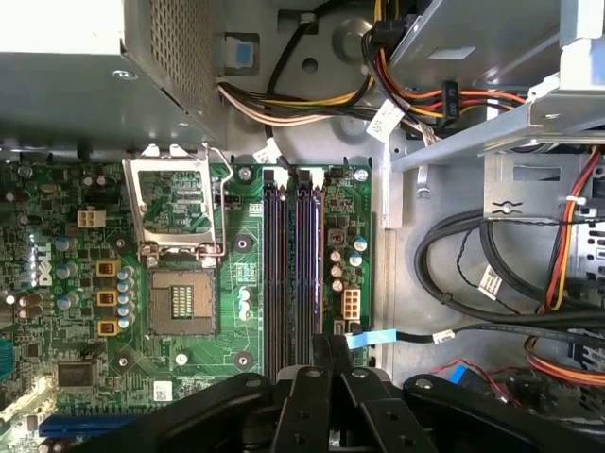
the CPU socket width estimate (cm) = 4.1
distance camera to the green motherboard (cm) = 22.8
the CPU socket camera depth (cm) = 23.1
